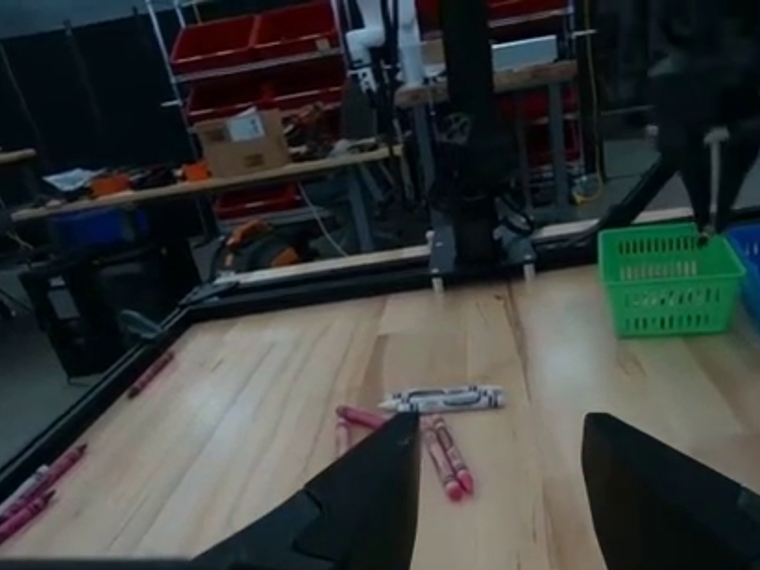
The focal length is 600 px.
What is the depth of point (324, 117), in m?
2.917
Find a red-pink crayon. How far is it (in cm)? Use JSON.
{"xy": [37, 506], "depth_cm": 42.0}
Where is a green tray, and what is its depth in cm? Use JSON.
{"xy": [642, 261], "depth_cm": 61.2}
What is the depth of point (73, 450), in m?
0.486
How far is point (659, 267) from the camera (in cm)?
60.9
